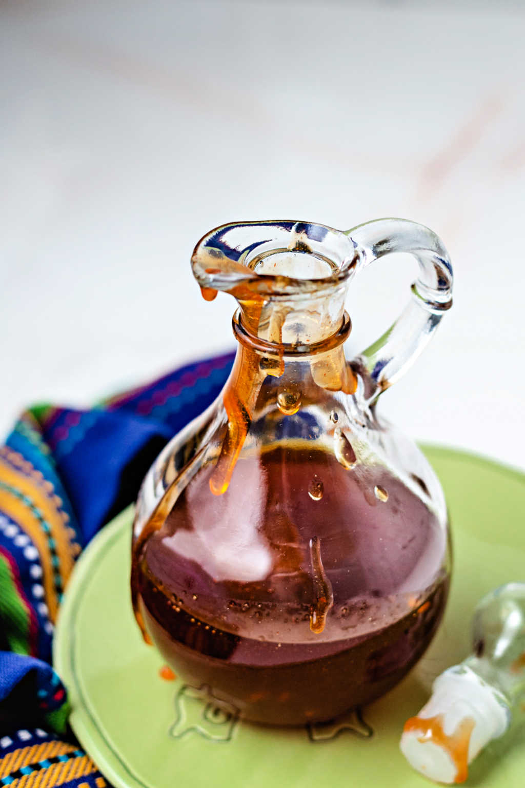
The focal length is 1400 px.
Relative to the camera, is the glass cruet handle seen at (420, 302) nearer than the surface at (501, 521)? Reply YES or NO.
YES.

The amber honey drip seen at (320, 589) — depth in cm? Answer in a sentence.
The picture puts the amber honey drip seen at (320, 589) at a depth of 37.9 cm.

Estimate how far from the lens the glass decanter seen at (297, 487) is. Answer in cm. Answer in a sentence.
From the lens, the glass decanter seen at (297, 487) is about 38.6 cm away.

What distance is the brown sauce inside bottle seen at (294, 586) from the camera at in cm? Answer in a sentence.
The distance from the camera to the brown sauce inside bottle seen at (294, 586) is 37.8 cm.

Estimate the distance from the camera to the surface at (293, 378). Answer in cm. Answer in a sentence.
The estimated depth of the surface at (293, 378) from the camera is 38.0 cm.

